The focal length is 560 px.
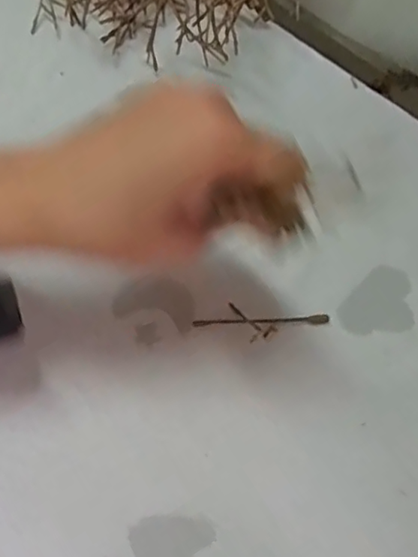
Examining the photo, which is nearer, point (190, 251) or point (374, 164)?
point (190, 251)

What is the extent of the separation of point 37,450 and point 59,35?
0.982ft

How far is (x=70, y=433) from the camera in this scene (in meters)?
0.313

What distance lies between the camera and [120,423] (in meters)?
0.319

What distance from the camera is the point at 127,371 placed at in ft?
1.100

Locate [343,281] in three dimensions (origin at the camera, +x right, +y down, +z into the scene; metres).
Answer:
(0.084, 0.005, 0.376)

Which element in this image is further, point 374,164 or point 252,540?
point 374,164

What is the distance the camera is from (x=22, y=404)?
317 millimetres

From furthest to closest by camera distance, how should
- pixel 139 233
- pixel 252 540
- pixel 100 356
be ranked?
pixel 100 356
pixel 252 540
pixel 139 233

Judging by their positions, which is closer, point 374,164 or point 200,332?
point 200,332

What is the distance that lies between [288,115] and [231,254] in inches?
4.55

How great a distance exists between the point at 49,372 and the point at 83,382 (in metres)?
0.021

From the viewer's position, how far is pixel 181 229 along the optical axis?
256mm

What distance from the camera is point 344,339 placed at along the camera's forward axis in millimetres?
359

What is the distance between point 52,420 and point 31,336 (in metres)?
0.053

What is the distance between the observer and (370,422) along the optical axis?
339mm

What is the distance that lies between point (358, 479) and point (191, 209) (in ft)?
0.614

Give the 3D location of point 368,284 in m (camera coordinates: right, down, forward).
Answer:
(0.100, 0.007, 0.379)

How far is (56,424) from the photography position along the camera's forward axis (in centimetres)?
31.5

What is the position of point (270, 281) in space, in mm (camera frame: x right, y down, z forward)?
(37, 5, 367)

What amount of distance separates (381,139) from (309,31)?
13.1 centimetres

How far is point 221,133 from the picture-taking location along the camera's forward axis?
0.231m

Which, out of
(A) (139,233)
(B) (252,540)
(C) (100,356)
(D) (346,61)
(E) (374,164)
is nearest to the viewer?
(A) (139,233)
